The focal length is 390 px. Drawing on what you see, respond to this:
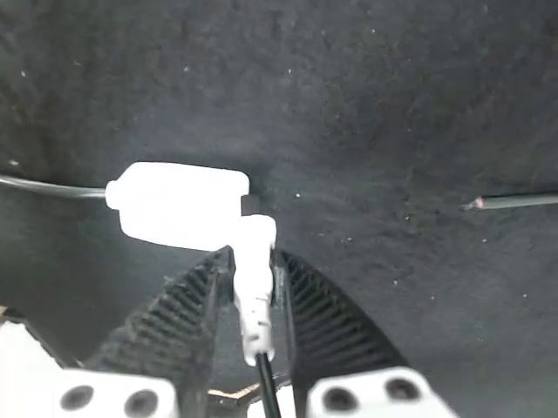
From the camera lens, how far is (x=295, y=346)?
0.293ft

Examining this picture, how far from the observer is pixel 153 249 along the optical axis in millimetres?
186

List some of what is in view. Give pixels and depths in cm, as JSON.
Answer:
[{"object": "plug", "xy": [254, 297], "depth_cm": 11.8}, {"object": "socket", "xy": [179, 203], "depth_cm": 16.0}]

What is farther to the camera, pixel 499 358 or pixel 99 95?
pixel 499 358

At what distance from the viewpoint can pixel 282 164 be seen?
0.520 ft

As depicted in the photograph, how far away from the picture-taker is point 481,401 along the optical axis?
0.250 metres

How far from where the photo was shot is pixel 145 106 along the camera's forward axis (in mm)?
146

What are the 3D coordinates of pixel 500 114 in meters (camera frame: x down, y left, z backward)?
(-0.032, -0.082, -0.144)

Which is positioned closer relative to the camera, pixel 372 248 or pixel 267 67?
pixel 267 67

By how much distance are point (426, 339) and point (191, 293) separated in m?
0.161

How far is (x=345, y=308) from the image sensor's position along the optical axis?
0.100 m

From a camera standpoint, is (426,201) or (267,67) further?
(426,201)

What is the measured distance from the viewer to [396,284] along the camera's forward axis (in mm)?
194

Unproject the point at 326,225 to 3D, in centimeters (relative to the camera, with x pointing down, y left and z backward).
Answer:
(1.0, -2.3, -17.5)

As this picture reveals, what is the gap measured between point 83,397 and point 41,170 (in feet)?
0.387

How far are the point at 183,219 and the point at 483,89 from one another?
4.82 inches

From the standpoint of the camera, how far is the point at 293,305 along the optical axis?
103mm

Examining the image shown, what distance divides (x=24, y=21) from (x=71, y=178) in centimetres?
6.1
